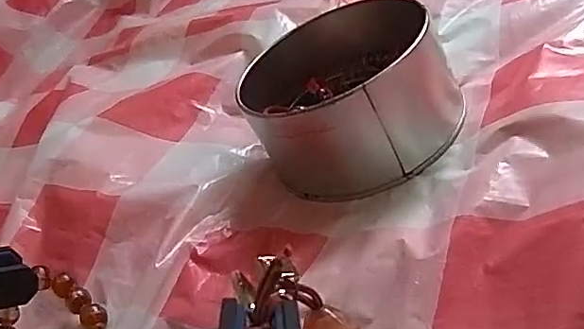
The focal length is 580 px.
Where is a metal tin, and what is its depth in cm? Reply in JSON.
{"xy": [369, 138], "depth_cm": 23.3}
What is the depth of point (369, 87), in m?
0.22
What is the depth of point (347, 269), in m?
0.21
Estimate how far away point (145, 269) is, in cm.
25.0
